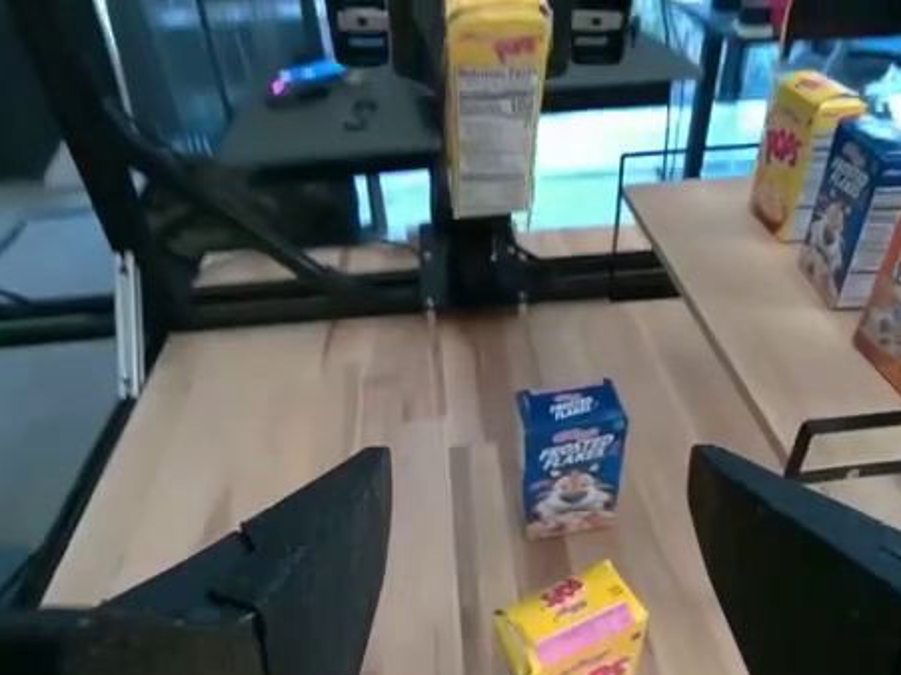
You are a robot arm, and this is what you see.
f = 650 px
To get to the yellow cereal box @ (x=570, y=632), does the blue cereal box @ (x=576, y=418) need to travel up or down in the frame? -> Down
Would you say the blue cereal box @ (x=576, y=418) is narrower than 3.1 cm? Yes or no? -> No
